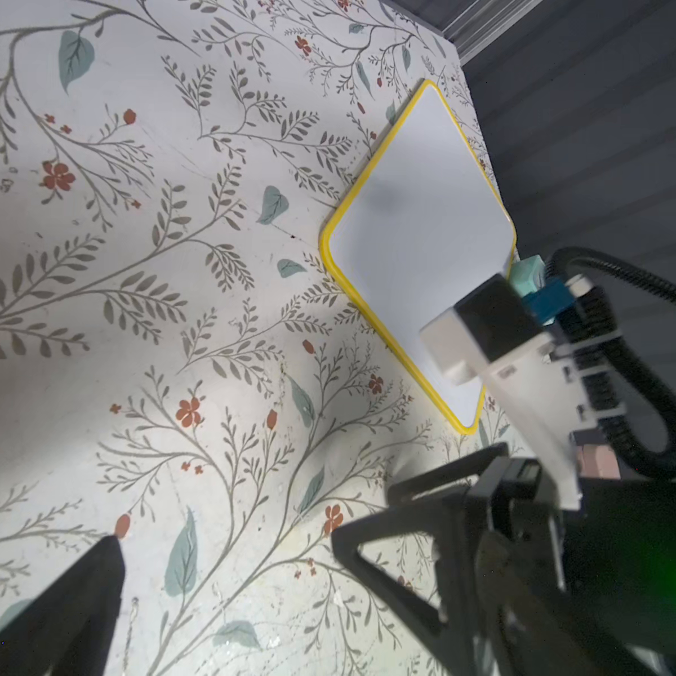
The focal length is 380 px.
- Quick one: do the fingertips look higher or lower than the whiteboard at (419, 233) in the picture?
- Lower
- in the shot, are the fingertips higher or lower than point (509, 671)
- Higher
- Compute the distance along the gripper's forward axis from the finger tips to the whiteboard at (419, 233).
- 28.3 centimeters
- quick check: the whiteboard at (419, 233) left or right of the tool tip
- Right
